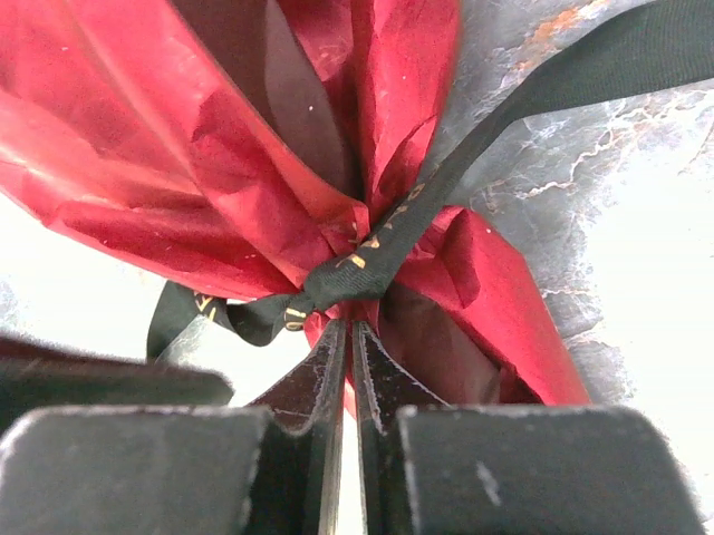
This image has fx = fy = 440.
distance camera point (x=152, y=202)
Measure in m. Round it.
0.18 metres
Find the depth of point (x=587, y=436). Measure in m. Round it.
0.03 metres
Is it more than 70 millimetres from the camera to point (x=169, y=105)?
yep
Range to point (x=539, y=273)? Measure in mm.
157 millimetres
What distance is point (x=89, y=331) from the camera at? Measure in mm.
290 millimetres
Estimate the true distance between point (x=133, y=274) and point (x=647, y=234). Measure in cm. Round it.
26 centimetres
